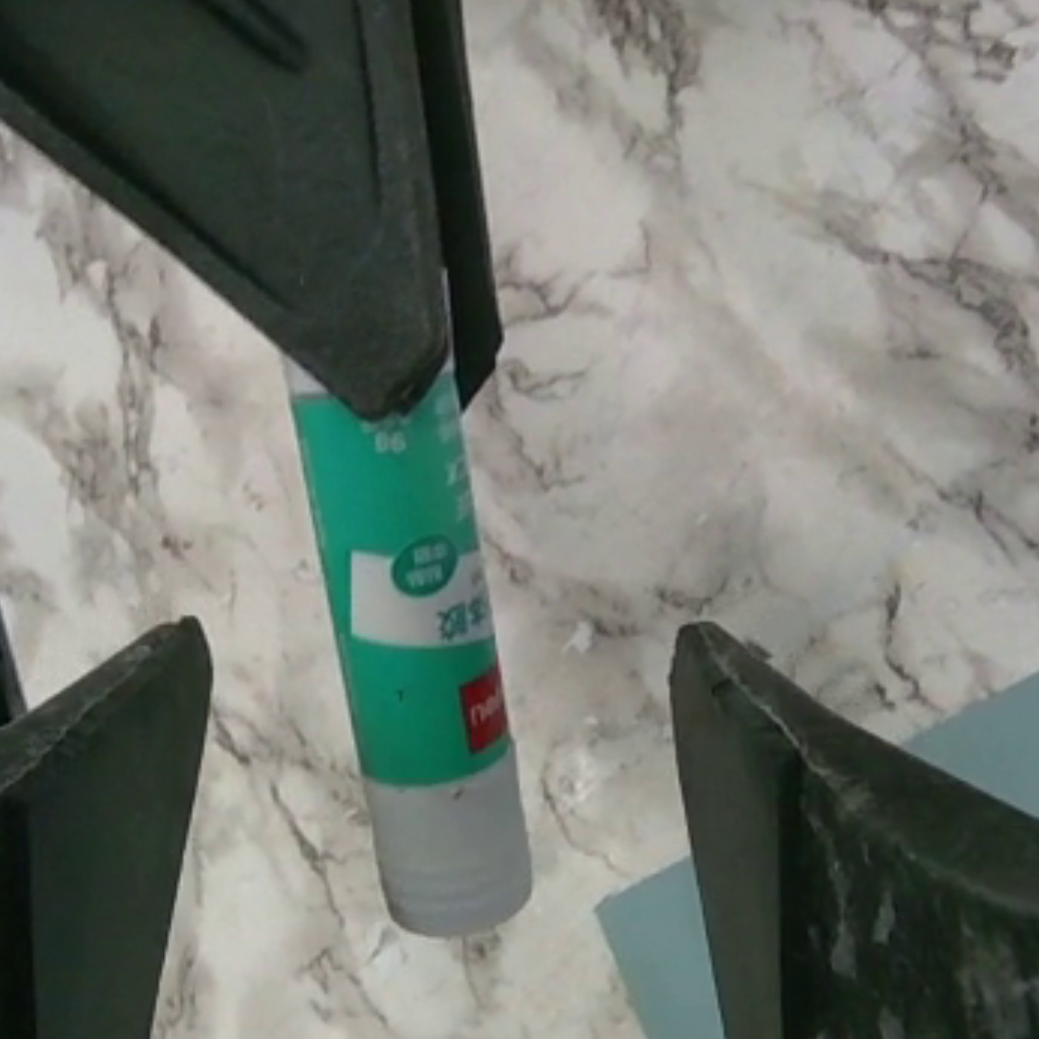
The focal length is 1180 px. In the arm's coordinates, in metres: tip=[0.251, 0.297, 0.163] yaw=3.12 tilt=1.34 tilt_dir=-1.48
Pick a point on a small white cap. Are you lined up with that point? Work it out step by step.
Small white cap: at (454, 848)
Where the gripper would land, going straight down: (434, 652)
Gap right in the picture ≈ 0.001 m
Gap up in the picture ≈ -0.024 m
Picture right, in the arm's axes = (cos(yaw), sin(yaw)) = (cos(3.12), sin(3.12)) = (-1.000, 0.022)
Picture up, in the arm's axes = (-sin(yaw), cos(yaw)) = (-0.022, -1.000)
Move = gap right × picture right + gap up × picture up = 0.001 × (-1.000, 0.022) + (-0.024) × (-0.022, -1.000) = (0.000, 0.024) m
Target = tip + move = (0.251, 0.297) + (0.000, 0.024) = (0.251, 0.321) m
Distance to move = √(0.000² + 0.024²) = 0.024 m
Lined up (within 0.02 m)? 0.024 ≥ 0.02, so no
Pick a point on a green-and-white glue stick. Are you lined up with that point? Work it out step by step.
Green-and-white glue stick: at (394, 511)
Where the gripper would land, going straight down: (434, 652)
Gap right in the picture ≈ 0.009 m (as if seen from straight overhead; perspective puts the point's pixel left of the landing spot)
Gap up in the picture ≈ 0.008 m
Picture right, in the arm's axes = (cos(yaw), sin(yaw)) = (cos(3.12), sin(3.12)) = (-1.000, 0.022)
Picture up, in the arm's axes = (-sin(yaw), cos(yaw)) = (-0.022, -1.000)
Move = gap right × picture right + gap up × picture up = 0.009 × (-1.000, 0.022) + 0.008 × (-0.022, -1.000) = (-0.009, -0.008) m
Target = tip + move = (0.251, 0.297) + (-0.009, -0.008) = (0.242, 0.289) m
Distance to move = √((-0.009)² + (-0.008)²) = 0.012 m
Lined up (within 0.02 m)? 0.012 < 0.02, so yes
